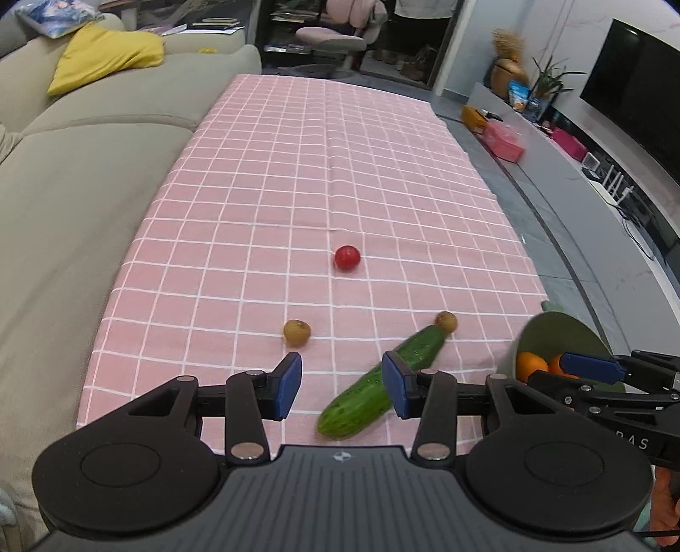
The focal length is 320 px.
[INFO] the spot at pixel (252,71) z-depth (m): 1.137
[INFO] camera depth of the spot at pixel (159,303) (m): 0.291
[INFO] shallower of the spot at pixel (178,350) and the spot at pixel (577,105): spot at pixel (178,350)
[INFO] direct distance the spot at pixel (180,140)–the spot at pixel (577,105) (m): 2.304
